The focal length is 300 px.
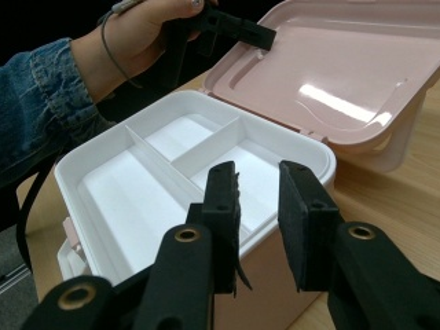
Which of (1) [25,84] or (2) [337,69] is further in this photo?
(1) [25,84]

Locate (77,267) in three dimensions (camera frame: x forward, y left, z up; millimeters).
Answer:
(216, 101, -73)

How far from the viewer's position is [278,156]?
0.774 feet

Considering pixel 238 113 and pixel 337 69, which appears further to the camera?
pixel 337 69

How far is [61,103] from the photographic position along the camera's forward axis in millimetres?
324

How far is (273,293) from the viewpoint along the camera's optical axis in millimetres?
197

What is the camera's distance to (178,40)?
1.091 ft

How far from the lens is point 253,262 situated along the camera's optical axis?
0.166 metres

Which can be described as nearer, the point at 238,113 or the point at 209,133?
the point at 238,113

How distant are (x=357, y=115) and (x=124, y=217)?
20.8cm

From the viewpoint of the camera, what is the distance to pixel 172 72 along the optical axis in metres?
0.357

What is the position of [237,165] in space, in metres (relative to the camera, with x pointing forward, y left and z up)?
(0.247, -0.014, -0.001)

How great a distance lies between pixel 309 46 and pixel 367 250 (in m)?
0.313

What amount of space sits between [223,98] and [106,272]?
0.725 ft

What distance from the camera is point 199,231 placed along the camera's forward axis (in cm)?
7.0

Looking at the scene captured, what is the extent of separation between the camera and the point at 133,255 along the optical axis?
209mm

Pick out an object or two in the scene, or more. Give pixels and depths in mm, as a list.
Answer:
- tray (150, 199): 249 mm

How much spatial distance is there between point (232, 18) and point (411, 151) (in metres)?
0.253
